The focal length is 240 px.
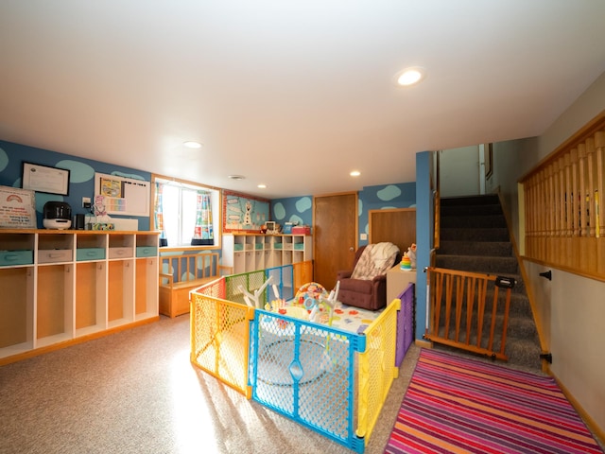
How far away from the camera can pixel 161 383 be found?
2.07 metres

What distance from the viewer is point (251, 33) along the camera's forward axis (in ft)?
3.67

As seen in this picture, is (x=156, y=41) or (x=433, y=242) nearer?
(x=156, y=41)

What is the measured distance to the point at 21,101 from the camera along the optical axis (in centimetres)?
173

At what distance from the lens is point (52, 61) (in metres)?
1.31

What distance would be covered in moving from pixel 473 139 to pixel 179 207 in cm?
444

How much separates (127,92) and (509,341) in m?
3.89

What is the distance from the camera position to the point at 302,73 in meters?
1.40

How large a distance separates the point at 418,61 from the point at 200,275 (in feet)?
14.4

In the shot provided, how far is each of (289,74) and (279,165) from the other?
1.96 m

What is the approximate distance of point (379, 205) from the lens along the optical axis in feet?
15.8

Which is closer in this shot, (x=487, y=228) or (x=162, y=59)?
(x=162, y=59)

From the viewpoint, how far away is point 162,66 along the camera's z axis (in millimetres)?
1349

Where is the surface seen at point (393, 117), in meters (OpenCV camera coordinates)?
(0.73, -0.87, 1.96)

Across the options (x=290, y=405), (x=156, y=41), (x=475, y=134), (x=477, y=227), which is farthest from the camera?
(x=477, y=227)

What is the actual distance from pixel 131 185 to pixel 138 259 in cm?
106

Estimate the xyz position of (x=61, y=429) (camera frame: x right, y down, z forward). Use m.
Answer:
(-1.55, 1.31, 1.58)

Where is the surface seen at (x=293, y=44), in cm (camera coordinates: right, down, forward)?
(-4, -88, 119)

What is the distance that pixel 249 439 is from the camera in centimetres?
151

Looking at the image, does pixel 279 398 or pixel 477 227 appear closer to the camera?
pixel 279 398

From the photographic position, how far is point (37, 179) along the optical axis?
2.69 metres

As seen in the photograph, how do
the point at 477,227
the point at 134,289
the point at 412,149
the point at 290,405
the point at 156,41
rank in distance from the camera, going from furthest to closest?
the point at 477,227, the point at 134,289, the point at 412,149, the point at 290,405, the point at 156,41

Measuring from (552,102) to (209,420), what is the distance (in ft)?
10.7
